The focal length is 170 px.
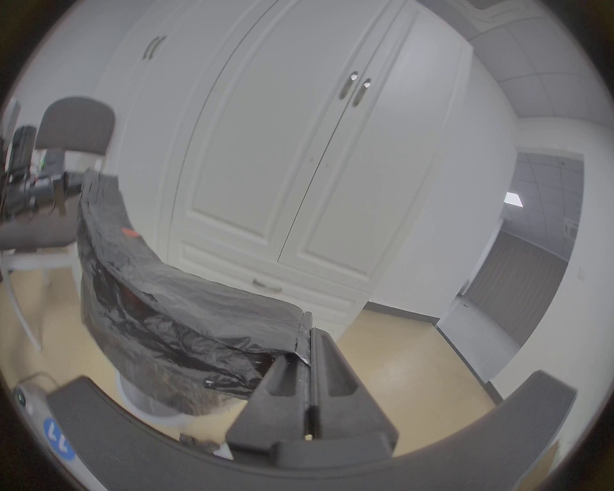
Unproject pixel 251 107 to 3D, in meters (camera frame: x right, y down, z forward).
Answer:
(-0.158, -0.395, 0.371)

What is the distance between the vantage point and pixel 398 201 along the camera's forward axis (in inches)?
19.78

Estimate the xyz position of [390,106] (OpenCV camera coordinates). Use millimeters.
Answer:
(260, -435, 385)

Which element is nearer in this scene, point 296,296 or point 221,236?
point 221,236

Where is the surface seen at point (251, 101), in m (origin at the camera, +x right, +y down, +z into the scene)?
(-0.159, -0.414, 0.363)

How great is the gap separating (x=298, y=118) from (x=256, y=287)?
0.563m

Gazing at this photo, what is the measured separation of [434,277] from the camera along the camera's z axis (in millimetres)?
1315

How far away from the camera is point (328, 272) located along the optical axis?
0.579 m

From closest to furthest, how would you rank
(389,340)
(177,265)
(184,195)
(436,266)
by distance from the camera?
1. (184,195)
2. (177,265)
3. (389,340)
4. (436,266)

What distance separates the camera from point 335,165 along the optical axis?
453 mm

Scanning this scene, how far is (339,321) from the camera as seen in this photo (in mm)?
666

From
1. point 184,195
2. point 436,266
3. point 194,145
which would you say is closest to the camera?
point 194,145

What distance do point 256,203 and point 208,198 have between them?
0.158 metres

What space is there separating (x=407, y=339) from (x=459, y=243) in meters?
0.992

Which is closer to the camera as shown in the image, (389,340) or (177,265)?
(177,265)

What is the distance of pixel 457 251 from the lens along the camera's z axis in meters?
1.236

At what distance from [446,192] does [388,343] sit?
48.84 inches

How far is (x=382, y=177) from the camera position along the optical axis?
0.472m

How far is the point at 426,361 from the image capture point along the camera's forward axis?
960mm

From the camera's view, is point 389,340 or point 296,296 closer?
point 296,296

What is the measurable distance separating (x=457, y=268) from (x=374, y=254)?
1.488 m

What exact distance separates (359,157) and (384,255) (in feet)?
1.145

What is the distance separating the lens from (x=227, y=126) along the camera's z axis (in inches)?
15.12
